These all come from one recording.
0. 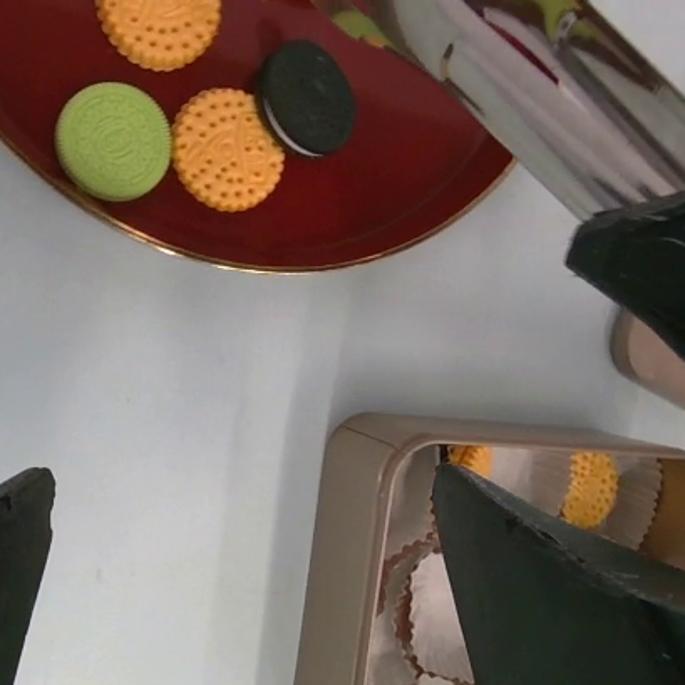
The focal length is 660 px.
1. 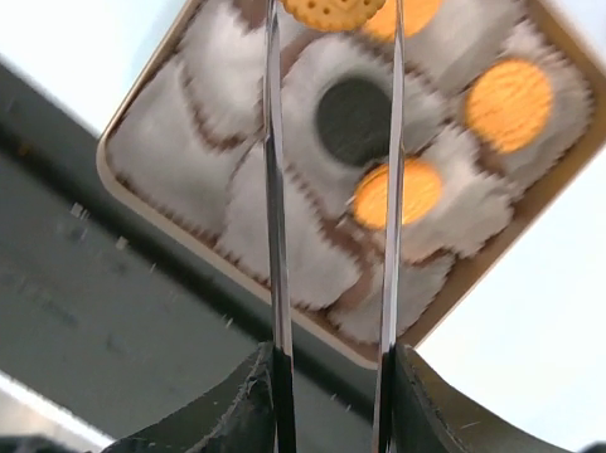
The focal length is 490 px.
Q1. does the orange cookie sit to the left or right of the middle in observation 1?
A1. Right

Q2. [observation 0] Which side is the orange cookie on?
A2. Left

